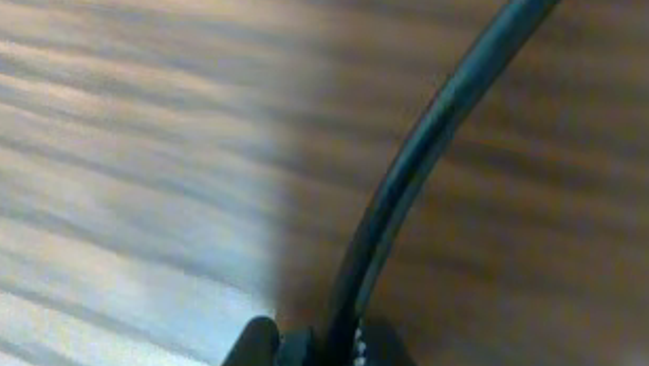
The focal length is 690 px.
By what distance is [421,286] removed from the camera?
0.10m

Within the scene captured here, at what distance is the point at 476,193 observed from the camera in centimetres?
9.1

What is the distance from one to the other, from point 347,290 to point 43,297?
0.164ft

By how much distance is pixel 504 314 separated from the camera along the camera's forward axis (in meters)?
0.09

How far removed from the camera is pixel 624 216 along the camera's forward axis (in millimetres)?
88

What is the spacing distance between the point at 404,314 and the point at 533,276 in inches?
0.71

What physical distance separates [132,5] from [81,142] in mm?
22

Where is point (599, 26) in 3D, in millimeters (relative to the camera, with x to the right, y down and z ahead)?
(34, -20, 84)

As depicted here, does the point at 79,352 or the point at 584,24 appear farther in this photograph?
the point at 79,352

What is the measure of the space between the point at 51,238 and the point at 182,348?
1.06 inches

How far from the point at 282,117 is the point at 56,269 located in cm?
4.5

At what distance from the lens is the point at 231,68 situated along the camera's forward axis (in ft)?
0.32

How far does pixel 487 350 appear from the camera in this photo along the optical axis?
0.10 metres

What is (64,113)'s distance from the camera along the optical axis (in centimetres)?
10.4

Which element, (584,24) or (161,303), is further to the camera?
(161,303)

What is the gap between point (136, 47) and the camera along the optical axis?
99 millimetres

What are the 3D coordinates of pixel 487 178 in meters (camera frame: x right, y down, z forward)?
(0.021, -0.001, 0.091)

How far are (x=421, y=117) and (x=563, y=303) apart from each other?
3.0 centimetres

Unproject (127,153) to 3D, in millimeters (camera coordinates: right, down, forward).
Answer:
(-29, -5, 103)

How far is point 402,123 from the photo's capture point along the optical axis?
92 mm
